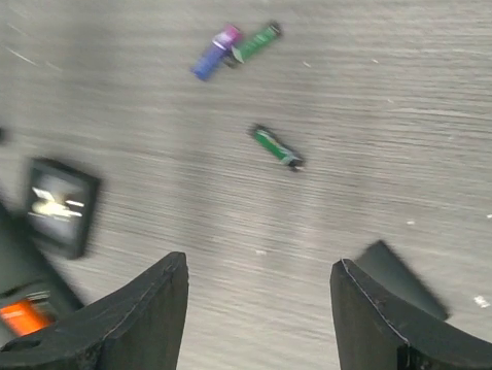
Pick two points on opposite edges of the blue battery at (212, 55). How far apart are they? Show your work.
Actual size ≈ 4.3 cm
Edge pixels: (196, 77), (235, 27)
Size in the image = sqrt((235 - 196)^2 + (77 - 27)^2) = 63 px
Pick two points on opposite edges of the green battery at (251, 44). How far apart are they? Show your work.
Actual size ≈ 4.5 cm
Edge pixels: (226, 63), (279, 25)
Size in the image = sqrt((279 - 226)^2 + (63 - 25)^2) = 65 px
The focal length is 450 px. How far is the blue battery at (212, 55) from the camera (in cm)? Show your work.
Depth = focal length * actual size / size in the image = 450 * 4.3 / 63 = 30.7 cm
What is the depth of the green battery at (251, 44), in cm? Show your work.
Depth = focal length * actual size / size in the image = 450 * 4.5 / 65 = 31.2 cm
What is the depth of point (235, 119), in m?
0.317
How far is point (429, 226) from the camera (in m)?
0.272
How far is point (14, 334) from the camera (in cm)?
19.8
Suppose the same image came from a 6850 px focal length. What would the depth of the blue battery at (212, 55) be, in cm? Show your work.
Depth = focal length * actual size / size in the image = 6850 * 4.3 / 63 = 467.5 cm
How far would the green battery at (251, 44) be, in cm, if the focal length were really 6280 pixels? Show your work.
Depth = focal length * actual size / size in the image = 6280 * 4.5 / 65 = 434.8 cm
